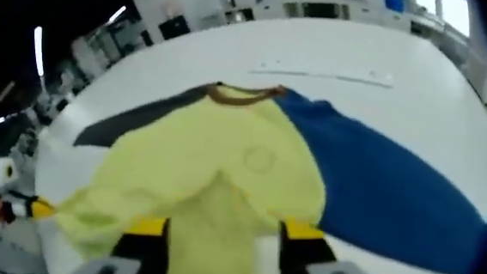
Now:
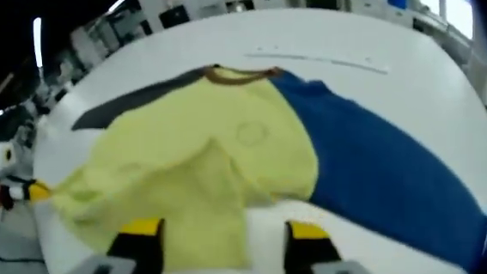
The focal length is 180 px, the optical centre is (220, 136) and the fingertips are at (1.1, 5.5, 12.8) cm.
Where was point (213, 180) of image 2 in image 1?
[221, 207]
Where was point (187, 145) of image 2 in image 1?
[194, 170]
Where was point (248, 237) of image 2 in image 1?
[256, 266]
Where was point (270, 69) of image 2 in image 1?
[274, 87]
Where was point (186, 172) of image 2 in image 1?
[193, 198]
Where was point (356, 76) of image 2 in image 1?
[361, 92]
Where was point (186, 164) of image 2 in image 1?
[193, 190]
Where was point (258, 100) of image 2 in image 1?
[263, 122]
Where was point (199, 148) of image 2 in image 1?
[206, 174]
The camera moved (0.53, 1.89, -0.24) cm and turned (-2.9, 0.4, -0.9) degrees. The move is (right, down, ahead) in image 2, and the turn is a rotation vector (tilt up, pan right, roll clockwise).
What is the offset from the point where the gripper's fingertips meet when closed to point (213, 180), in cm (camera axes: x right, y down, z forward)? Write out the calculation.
Same point in image 1: (221, 207)
Lens distortion: too large to triangulate
Depth by eye ~ 16.3 cm
Right of the camera = (x - centre x) * depth / focal length = (213 - 220) * 16.3 / 180 = -0.6 cm
Down from the camera = (y - centre y) * depth / focal length = (180 - 136) * 16.3 / 180 = 4.0 cm
Offset = (right, down, depth) - fingertips = (-0.6, 4.0, 16.3) - (1.1, 5.5, 12.8) = (-1.7, -1.5, 3.5) cm
Between the fingers? no
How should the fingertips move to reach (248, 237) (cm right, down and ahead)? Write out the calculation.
Same point in image 1: (256, 266)
Lens distortion: too large to triangulate
Depth by eye ~ 12.7 cm
Right of the camera ~ 2.2 cm
Down from the camera ~ 8.1 cm
Offset = (right, down, depth) - fingertips = (2.2, 8.1, 12.7) - (1.1, 5.5, 12.8) = (1.1, 2.6, -0.1) cm
Between the fingers? no
